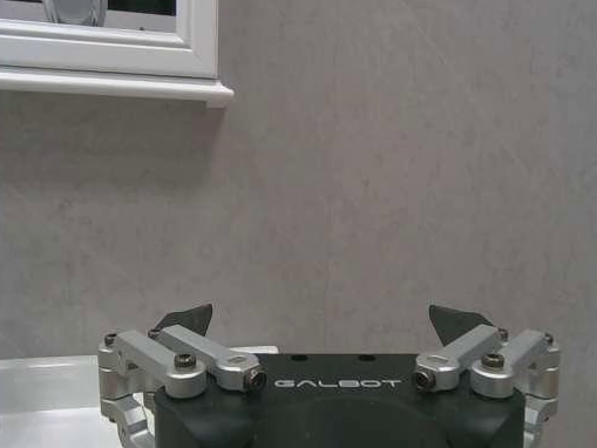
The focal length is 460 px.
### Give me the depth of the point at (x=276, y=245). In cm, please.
Around 71.2 centimetres.

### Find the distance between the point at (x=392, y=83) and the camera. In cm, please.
Around 70.8 centimetres.

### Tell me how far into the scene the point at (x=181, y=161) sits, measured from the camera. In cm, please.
Around 65.9 centimetres.

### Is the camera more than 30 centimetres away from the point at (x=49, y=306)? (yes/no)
Yes.

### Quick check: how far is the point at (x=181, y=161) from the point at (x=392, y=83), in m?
Around 0.344 metres.

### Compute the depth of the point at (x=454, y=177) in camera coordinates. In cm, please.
Around 76.0 centimetres.

